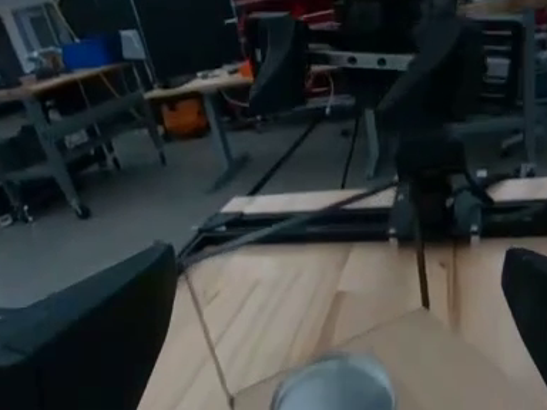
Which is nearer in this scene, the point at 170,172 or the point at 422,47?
the point at 422,47

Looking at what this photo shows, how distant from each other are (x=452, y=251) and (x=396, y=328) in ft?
0.74

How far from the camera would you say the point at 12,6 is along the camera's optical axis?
17.295ft

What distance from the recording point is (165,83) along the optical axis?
3.79 metres

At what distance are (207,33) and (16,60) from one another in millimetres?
2349

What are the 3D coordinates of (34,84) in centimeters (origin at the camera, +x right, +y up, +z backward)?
(-177.3, 90.2, -355.1)

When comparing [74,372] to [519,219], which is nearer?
[74,372]

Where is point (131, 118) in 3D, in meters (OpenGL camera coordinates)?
(-1.437, 0.885, -4.820)

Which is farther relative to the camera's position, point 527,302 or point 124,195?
point 124,195

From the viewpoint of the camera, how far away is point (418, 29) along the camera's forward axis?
0.880ft

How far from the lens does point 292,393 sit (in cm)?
25.0

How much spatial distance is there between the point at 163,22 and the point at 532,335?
5067 millimetres

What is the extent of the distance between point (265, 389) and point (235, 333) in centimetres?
16.2

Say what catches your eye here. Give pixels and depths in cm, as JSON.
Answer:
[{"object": "shelf", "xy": [86, 128], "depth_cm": 418.9}]

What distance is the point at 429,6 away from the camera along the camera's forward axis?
26.5 cm

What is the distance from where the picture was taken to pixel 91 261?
2965mm

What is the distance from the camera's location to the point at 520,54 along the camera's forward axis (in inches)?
9.84

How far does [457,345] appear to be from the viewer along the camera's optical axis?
384 mm
